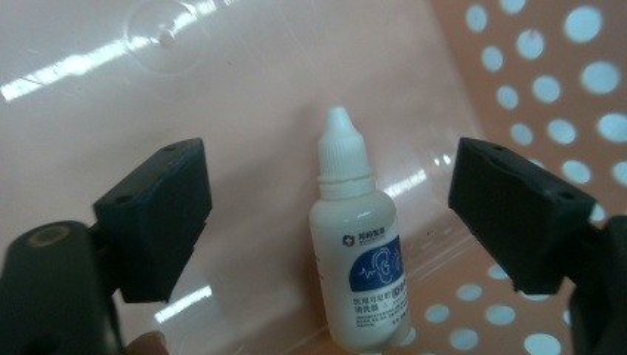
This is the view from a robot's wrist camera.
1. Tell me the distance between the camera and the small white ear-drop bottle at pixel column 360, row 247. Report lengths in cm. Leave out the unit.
10.3
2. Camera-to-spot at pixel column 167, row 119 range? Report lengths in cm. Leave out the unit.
11.7
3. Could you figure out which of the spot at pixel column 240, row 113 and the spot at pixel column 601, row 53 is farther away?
spot at pixel column 240, row 113
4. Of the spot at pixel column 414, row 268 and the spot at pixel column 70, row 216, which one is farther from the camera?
spot at pixel column 414, row 268
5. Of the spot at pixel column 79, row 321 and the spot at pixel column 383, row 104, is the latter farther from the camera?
Yes
